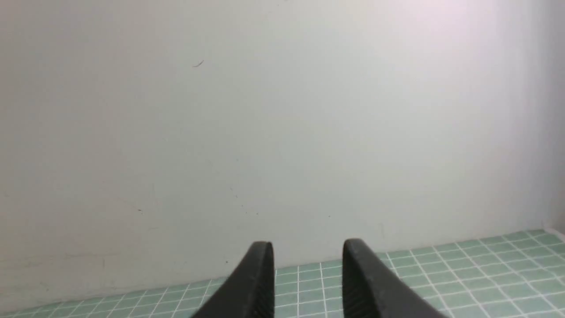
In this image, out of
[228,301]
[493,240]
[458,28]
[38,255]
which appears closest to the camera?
[228,301]

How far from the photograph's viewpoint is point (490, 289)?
2.177ft

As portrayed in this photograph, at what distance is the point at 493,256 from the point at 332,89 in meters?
0.44

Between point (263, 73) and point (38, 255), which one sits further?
point (38, 255)

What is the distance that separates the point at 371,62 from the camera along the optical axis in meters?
0.77

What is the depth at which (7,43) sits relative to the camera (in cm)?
78.7

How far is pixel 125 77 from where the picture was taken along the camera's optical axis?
79.4 cm

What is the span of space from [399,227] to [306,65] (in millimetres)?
390

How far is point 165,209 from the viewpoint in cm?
85.9

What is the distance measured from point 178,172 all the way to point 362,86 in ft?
1.36

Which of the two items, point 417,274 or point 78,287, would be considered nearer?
point 417,274

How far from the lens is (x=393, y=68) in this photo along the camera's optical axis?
0.77 metres

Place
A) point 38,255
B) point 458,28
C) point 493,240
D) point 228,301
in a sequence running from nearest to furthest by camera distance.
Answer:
point 228,301 < point 458,28 < point 493,240 < point 38,255

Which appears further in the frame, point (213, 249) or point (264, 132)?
point (213, 249)

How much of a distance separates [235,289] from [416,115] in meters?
0.76

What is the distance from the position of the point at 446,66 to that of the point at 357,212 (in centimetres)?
33.6

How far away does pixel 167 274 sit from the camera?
0.90 meters

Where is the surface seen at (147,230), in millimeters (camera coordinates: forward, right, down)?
(873, -312, 140)

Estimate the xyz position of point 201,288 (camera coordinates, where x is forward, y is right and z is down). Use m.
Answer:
(0.861, -0.191, 0.261)

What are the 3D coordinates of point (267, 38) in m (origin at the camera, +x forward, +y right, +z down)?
(0.765, -0.044, -0.244)

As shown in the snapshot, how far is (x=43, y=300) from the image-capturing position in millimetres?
922

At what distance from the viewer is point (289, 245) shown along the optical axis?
0.87m

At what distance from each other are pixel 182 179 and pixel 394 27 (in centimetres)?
51.8
